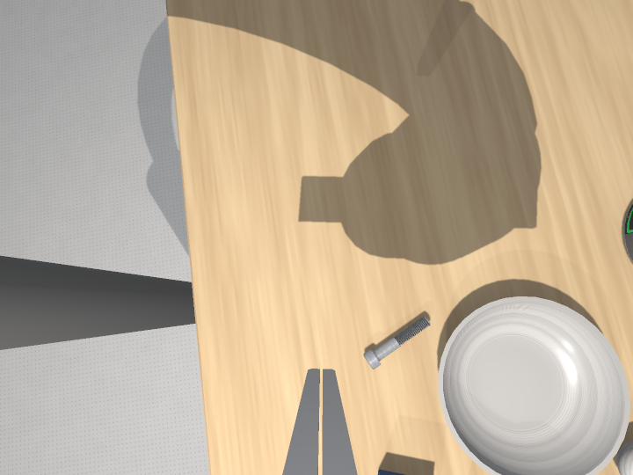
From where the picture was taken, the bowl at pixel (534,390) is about 0.245 metres away.
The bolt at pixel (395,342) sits 0.251 metres from the camera.
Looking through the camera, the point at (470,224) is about 0.271 metres away.
